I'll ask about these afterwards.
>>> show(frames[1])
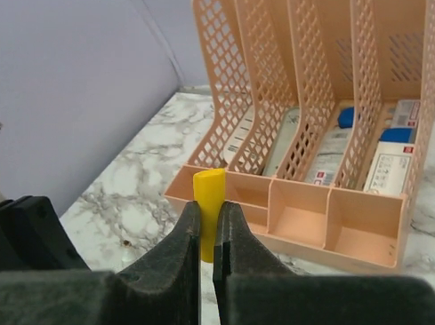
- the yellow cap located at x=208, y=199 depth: 14.1 cm
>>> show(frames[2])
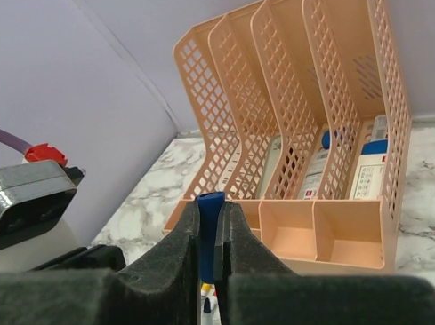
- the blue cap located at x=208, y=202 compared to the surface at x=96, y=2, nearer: the blue cap located at x=208, y=202
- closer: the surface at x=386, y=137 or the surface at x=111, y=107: the surface at x=386, y=137
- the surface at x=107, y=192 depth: 87.6 cm
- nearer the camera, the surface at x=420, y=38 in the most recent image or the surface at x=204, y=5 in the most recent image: the surface at x=420, y=38 in the most recent image
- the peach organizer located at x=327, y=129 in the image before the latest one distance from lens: 59.5 cm
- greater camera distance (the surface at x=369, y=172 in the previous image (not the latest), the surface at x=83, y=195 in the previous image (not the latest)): the surface at x=83, y=195 in the previous image (not the latest)
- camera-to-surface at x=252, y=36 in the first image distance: 53.9 cm
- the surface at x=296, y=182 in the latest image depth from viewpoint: 58.0 cm
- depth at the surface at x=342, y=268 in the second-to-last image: 42.9 cm
